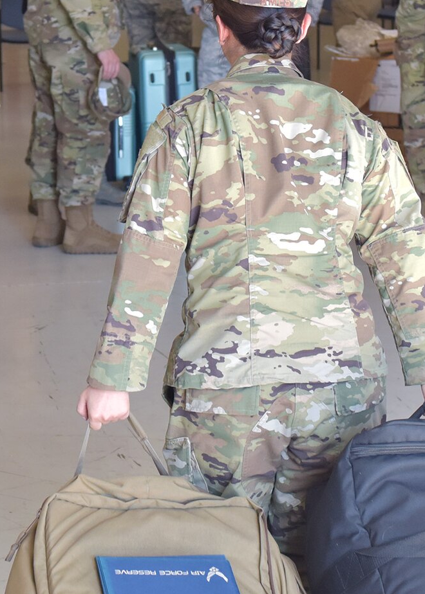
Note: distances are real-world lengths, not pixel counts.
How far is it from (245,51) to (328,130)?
0.17 metres

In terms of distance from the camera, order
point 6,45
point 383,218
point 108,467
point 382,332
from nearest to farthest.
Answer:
1. point 383,218
2. point 108,467
3. point 382,332
4. point 6,45

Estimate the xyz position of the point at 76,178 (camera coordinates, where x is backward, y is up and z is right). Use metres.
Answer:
(-5.34, 0.48, -0.55)

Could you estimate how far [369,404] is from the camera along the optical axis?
6.33 ft

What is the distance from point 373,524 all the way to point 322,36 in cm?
1034

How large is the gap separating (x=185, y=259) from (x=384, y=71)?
495 cm

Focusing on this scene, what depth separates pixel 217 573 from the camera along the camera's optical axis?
1589 mm

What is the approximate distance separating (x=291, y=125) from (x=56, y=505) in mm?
619

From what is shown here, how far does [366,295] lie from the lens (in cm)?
506

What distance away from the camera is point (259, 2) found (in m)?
1.85

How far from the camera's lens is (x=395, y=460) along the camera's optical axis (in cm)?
164

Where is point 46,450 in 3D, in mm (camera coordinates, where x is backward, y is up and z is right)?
(-3436, -398, -430)

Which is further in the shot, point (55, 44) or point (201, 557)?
point (55, 44)

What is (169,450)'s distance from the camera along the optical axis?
6.37 ft

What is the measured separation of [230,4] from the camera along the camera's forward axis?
1.87 metres

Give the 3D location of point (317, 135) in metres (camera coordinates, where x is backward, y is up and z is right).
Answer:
(-1.86, 0.23, 0.15)

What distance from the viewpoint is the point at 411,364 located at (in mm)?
1901

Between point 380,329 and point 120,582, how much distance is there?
308 centimetres

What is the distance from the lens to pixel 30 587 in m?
1.58

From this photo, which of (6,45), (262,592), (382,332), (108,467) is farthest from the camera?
(6,45)

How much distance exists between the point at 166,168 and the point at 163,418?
1.96 metres

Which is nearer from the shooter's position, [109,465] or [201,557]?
[201,557]

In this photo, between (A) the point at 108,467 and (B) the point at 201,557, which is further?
(A) the point at 108,467
